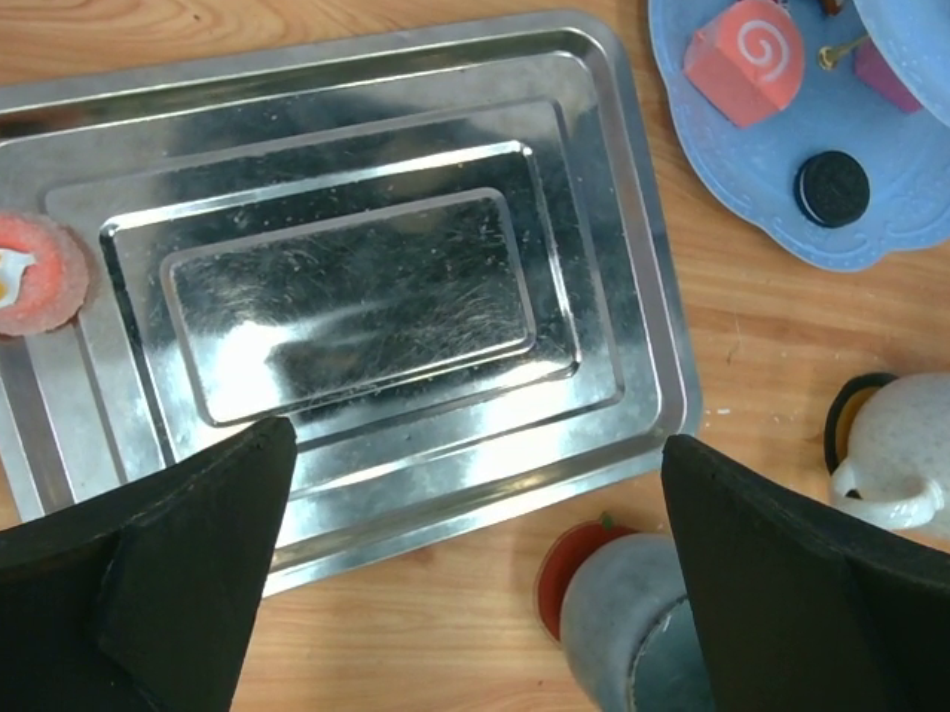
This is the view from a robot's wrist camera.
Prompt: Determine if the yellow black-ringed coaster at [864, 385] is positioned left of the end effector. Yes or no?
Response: No.

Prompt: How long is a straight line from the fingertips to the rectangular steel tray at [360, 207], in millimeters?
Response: Roughly 215 mm.

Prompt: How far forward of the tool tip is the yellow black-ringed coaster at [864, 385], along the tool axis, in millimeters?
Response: Roughly 174 mm.

